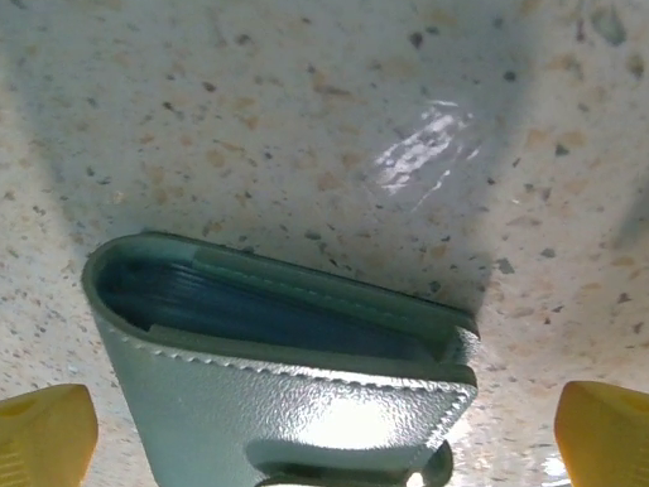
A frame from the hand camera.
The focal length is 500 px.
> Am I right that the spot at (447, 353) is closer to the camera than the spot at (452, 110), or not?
nope
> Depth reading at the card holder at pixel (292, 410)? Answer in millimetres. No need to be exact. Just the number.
96
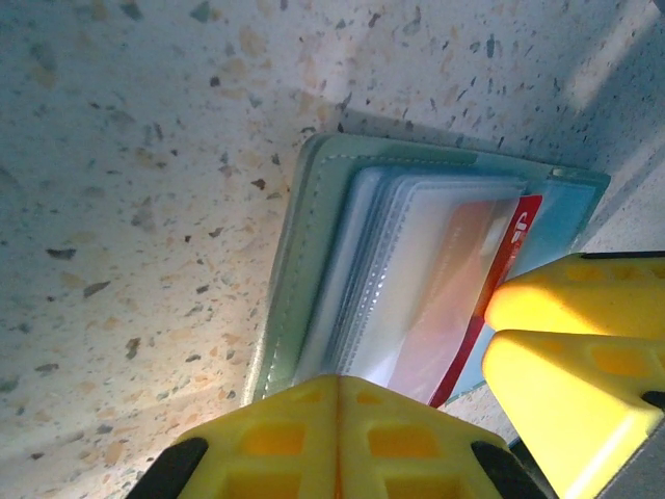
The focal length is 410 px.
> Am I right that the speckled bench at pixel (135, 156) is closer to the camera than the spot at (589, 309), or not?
yep
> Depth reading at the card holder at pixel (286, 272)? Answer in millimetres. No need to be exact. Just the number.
72
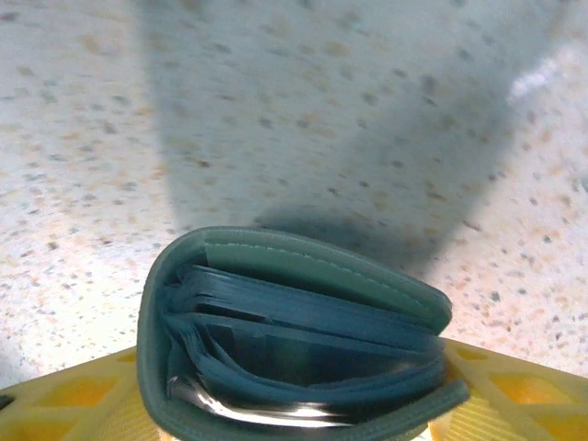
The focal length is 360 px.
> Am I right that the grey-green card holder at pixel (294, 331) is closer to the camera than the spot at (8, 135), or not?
yep
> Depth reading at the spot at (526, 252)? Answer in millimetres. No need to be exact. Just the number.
98
